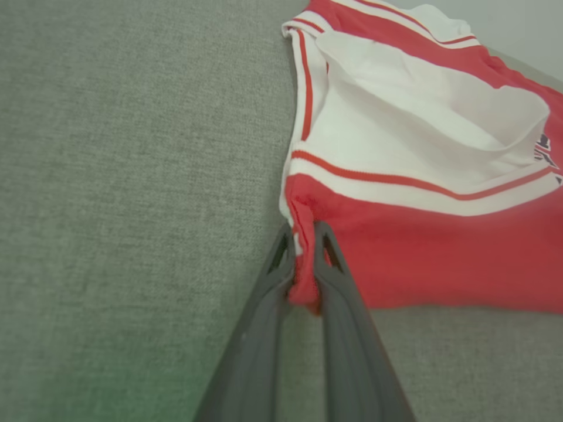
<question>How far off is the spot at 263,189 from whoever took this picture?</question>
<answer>124 mm.</answer>
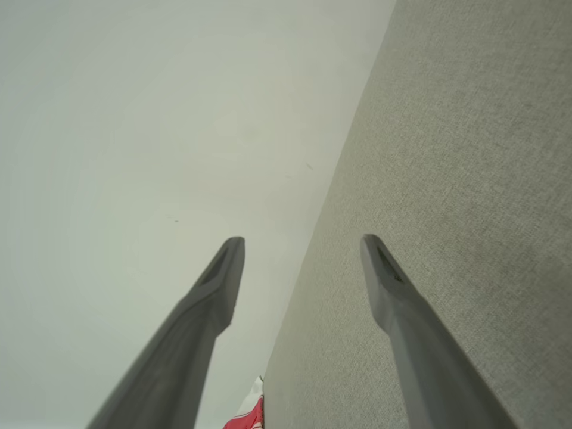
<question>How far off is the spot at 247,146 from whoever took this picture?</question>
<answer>592 mm.</answer>
